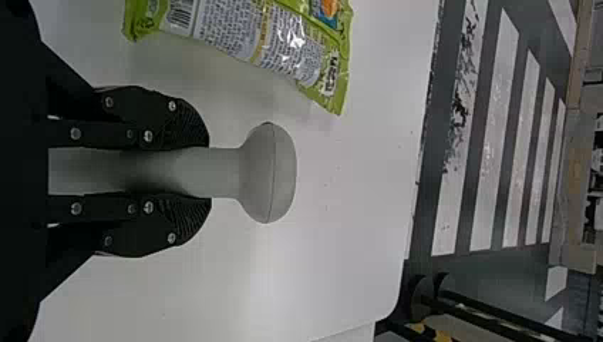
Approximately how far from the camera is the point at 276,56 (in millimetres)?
275

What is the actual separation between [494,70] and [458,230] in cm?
150.1

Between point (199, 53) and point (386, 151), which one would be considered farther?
point (386, 151)

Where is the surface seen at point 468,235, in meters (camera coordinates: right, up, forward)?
(1.430, -0.583, 2.709)

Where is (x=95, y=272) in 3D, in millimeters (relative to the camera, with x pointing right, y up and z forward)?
(-166, -81, 241)

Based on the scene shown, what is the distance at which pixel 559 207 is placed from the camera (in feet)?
17.211

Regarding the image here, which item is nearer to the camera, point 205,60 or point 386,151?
point 205,60

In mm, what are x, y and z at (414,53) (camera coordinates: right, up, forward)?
(183, 197, 521)

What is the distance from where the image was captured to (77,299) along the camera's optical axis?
0.235 metres

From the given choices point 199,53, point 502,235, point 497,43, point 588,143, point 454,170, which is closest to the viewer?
point 199,53

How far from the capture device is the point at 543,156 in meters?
4.306

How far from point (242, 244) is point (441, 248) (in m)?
2.382

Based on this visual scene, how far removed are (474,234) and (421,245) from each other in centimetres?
95.8

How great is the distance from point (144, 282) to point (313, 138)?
234 millimetres

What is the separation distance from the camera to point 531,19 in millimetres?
3410

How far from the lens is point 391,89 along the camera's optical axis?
486 mm

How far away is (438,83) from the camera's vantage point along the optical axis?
7.030 feet

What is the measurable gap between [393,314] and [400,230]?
1.710 m

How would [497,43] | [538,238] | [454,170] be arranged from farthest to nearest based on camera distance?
[538,238]
[497,43]
[454,170]

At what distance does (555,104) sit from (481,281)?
125.04 inches

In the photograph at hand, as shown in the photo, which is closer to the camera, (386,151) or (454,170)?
(386,151)

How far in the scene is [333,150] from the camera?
0.409m

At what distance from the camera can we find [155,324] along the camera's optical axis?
274mm
